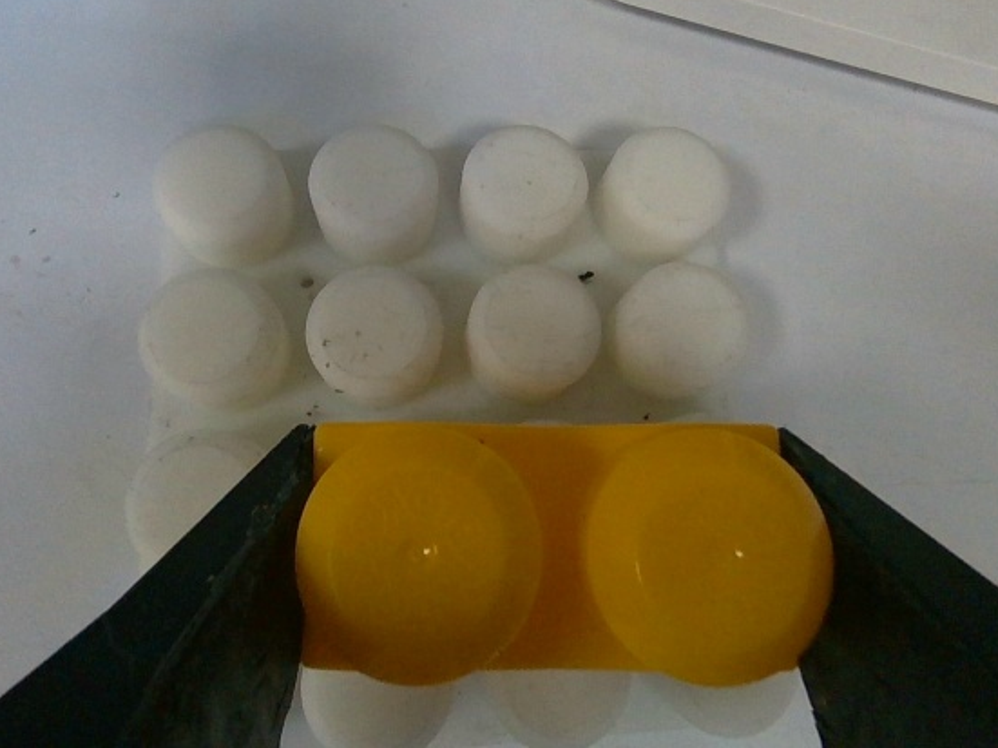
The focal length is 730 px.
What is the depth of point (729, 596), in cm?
7.1
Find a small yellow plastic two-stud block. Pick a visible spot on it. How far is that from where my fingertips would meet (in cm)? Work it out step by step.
Where the fingertips would meet: pixel (532, 476), depth ≈ 10.2 cm
Small yellow plastic two-stud block: pixel (464, 547), depth ≈ 7.3 cm
Ahead = object depth − fingertip depth = 7.3 − 10.2 = -2.9 cm
Right of the fingertips ≈ -0.9 cm
Down from the fingertips ≈ 0.1 cm
Total distance = √(ahead² + right² + down²) = √((-2.9)² + (-0.9)² + 0.1²) = 3.0 cm
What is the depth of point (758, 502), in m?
0.07
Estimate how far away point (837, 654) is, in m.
0.08
